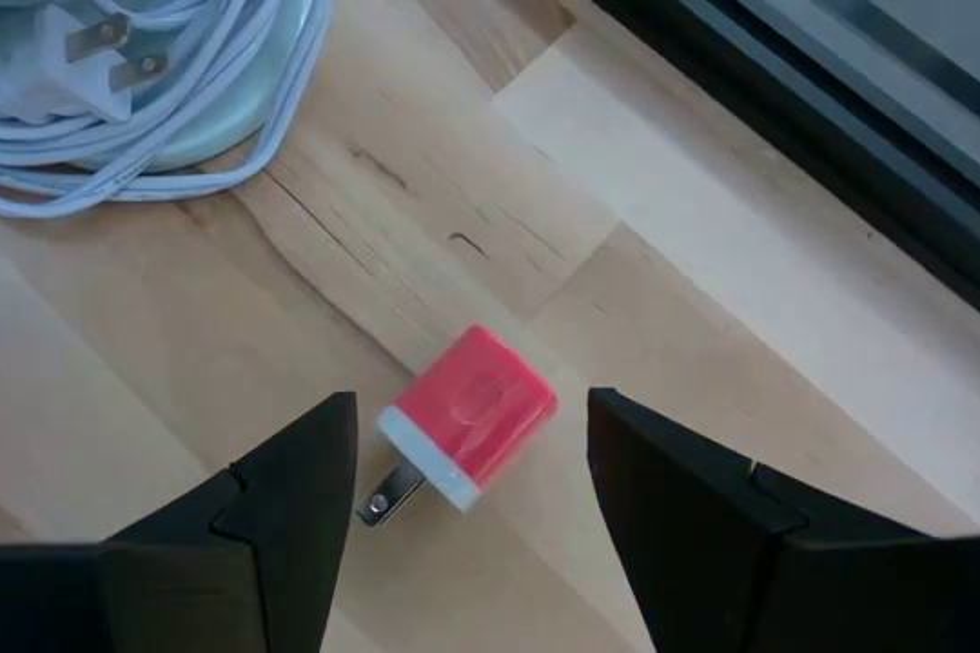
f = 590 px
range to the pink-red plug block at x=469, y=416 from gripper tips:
2.1 cm
